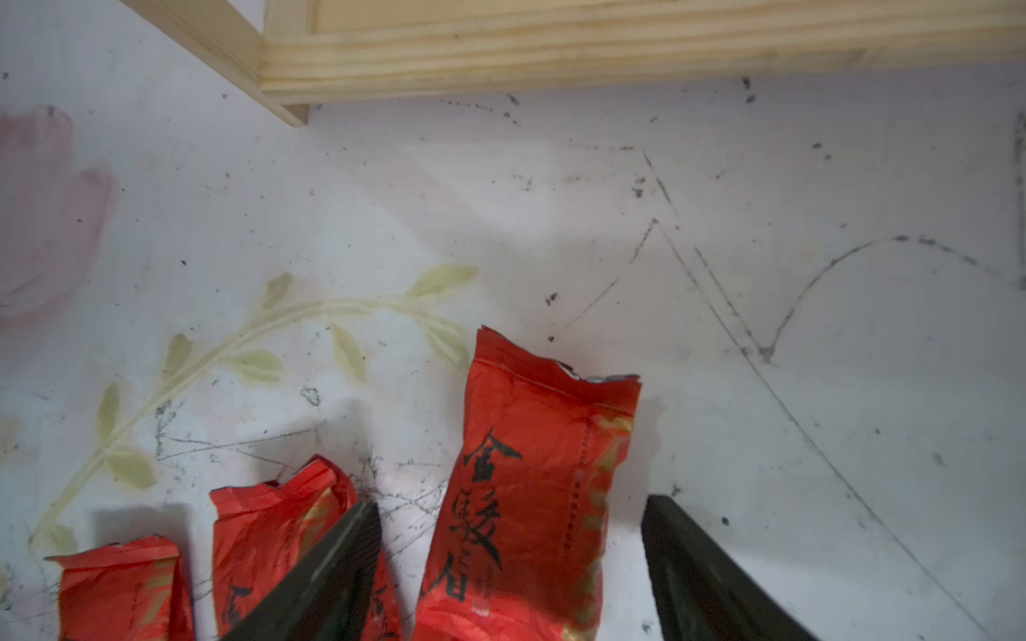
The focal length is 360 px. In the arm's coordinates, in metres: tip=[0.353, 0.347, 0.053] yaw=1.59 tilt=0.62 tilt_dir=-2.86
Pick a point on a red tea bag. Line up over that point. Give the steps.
Red tea bag: at (534, 472)
Going straight down, the gripper lands at: (515, 506)
Gap right in the picture ~ 0.005 m
Gap up in the picture ~ 0.010 m
Picture right, in the arm's axes = (cos(yaw), sin(yaw)) = (cos(1.59), sin(1.59)) = (-0.019, 1.000)
Picture up, in the arm's axes = (-sin(yaw), cos(yaw)) = (-1.000, -0.019)
Move = gap right * picture right + gap up * picture up = 0.005 * (-0.019, 1.000) + 0.010 * (-1.000, -0.019) = (-0.010, 0.005) m
New position = tip + move = (0.353, 0.347) + (-0.010, 0.005) = (0.343, 0.352) m
Length of the move = sqrt((-0.010)**2 + 0.005**2) = 0.011 m
Lined up already (within 0.02 m)? 0.011 < 0.02, so yes
